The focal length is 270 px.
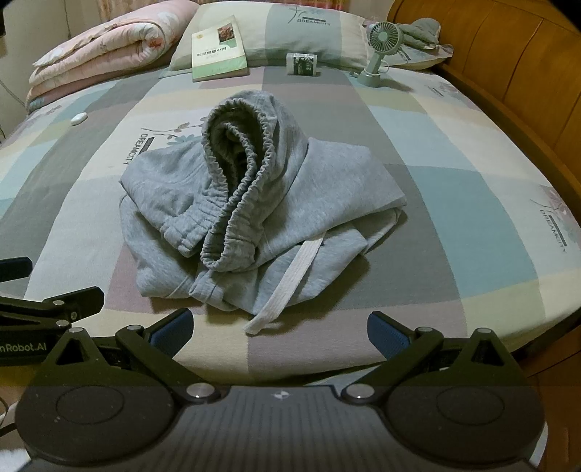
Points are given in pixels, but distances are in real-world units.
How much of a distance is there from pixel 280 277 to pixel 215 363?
102 millimetres

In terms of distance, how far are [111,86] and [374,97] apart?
0.905m

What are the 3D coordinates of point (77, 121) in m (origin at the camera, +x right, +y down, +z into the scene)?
(-0.583, -0.367, 0.540)

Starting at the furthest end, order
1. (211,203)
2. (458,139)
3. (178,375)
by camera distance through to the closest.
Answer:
(458,139), (211,203), (178,375)

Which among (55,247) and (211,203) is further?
(55,247)

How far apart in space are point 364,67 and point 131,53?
0.839 m

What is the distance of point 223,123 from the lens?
21.4 cm

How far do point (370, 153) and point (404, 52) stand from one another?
2.840 ft

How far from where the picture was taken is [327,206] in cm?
26.4

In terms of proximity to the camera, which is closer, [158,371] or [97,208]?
[158,371]

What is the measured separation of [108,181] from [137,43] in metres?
0.768

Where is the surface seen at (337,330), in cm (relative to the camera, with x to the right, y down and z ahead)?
(5.2, 7.7, 24.9)

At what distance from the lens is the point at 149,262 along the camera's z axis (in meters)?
0.257

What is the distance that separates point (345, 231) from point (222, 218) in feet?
0.405

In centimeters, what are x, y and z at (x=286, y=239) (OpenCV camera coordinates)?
(0.3, -1.0, 25.1)

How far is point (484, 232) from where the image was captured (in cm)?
32.2

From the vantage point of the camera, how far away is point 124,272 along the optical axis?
286 millimetres

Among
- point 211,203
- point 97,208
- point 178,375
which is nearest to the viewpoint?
point 178,375

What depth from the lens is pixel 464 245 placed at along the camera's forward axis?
0.308 meters

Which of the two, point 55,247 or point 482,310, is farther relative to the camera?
point 55,247

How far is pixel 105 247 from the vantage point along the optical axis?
0.306 meters

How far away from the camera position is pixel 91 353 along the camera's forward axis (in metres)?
0.063

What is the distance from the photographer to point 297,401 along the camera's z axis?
54 mm
